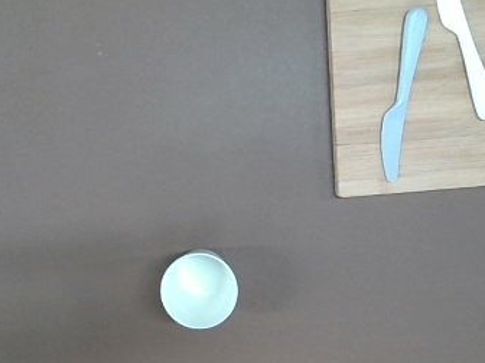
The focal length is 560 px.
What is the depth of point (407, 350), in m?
0.646
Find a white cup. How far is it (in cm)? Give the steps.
Location: (198, 284)
Endpoints: (172, 263), (226, 317)
Apparent size = sqrt((226 - 172)^2 + (317 - 263)^2) = 76 px
Real size: about 7.7 cm
Distance from the camera = focal length * real size / apparent size = 560 * 7.7 / 76 = 56.7 cm
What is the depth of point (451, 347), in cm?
64.5
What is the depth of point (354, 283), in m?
0.631
